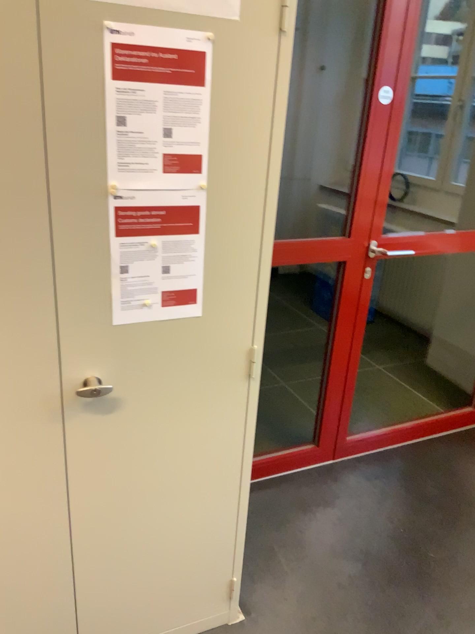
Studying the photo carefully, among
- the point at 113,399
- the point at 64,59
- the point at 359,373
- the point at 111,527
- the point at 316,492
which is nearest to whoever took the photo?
the point at 64,59

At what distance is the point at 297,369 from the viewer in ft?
11.3

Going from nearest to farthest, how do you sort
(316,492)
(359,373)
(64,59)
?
(64,59), (316,492), (359,373)

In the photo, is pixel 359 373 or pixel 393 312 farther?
pixel 393 312

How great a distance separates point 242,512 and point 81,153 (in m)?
1.09

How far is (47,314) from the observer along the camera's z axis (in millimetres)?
1107

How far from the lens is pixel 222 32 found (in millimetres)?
1035

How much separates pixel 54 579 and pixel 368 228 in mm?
1609

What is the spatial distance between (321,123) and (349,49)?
2.10ft

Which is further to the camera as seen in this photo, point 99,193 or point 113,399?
point 113,399

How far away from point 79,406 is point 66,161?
21.5 inches

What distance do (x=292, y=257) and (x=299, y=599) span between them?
3.99 feet

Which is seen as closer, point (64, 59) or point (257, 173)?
point (64, 59)

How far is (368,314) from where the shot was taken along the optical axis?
4414 millimetres

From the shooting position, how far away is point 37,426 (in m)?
1.19

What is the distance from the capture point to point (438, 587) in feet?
6.27

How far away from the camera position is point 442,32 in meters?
3.62

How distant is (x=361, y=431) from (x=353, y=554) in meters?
0.85

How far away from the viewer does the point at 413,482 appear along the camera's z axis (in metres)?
2.44

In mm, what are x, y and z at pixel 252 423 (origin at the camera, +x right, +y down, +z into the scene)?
(43, 309, 1445)

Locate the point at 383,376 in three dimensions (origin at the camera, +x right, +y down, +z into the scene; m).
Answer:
(0.95, 0.43, 3.44)

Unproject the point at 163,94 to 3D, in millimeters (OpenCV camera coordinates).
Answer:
(-143, -421, 1036)

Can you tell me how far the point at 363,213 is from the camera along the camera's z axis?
2078 mm
